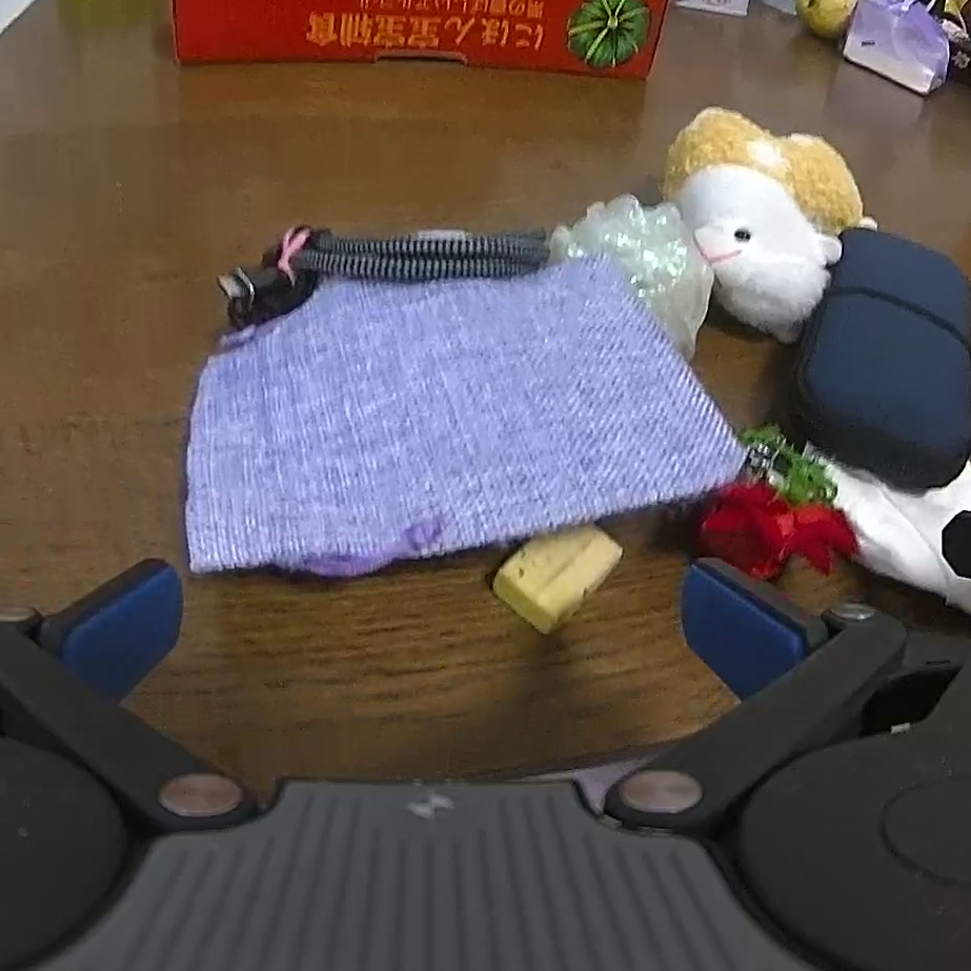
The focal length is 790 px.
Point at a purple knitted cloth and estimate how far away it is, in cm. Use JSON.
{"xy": [437, 429], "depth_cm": 20.1}
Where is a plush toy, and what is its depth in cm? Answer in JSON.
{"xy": [752, 240], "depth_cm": 28.5}
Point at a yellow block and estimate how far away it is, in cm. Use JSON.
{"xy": [554, 572], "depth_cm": 20.5}
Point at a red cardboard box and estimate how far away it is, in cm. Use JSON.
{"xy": [416, 17], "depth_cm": 46.7}
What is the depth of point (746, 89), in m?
0.541
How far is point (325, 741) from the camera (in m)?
0.176
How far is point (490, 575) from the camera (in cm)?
21.5
